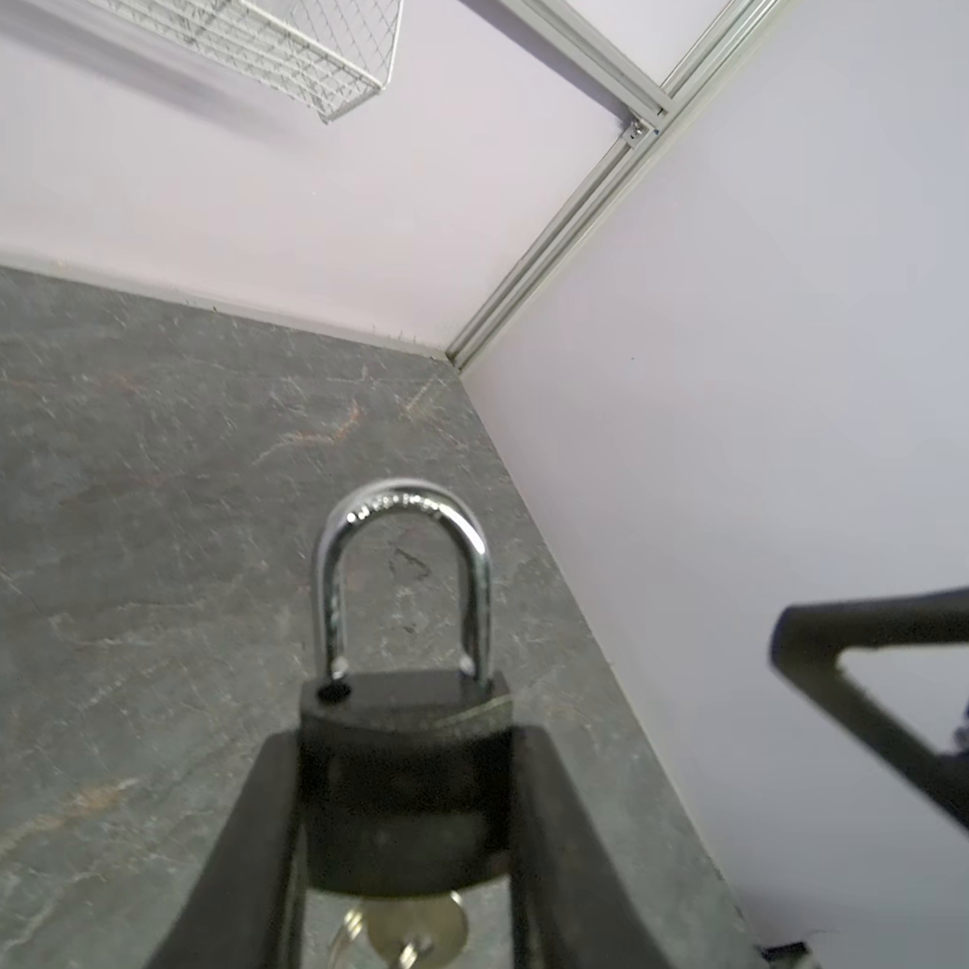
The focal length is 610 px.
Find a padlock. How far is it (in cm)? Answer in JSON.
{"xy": [404, 735], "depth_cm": 8.5}
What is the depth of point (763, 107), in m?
0.653
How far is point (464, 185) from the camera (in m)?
0.714
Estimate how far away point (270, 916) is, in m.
0.065
